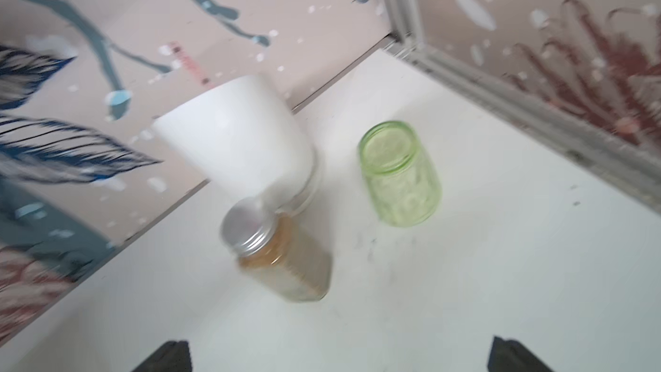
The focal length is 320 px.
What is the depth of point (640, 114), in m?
0.30
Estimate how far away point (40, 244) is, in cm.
47.0
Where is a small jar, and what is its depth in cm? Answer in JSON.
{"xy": [284, 258], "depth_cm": 25.4}
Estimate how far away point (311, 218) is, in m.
0.37
